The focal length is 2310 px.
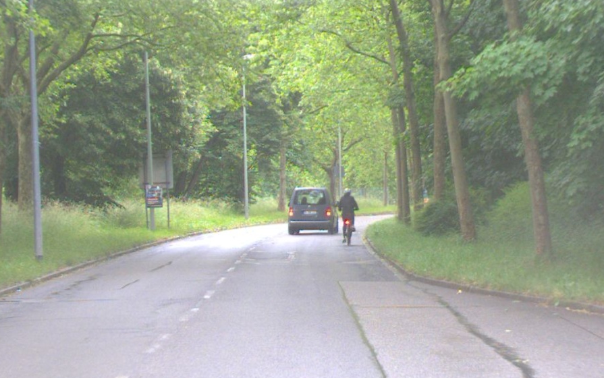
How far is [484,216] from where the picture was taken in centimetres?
4959

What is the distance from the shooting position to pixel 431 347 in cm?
2367

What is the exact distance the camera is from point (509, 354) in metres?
22.7

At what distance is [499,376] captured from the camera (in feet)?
65.1

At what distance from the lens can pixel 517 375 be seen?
20.1 m

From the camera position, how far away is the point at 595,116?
34031 mm

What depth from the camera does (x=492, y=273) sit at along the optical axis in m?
37.3

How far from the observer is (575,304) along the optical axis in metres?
31.6
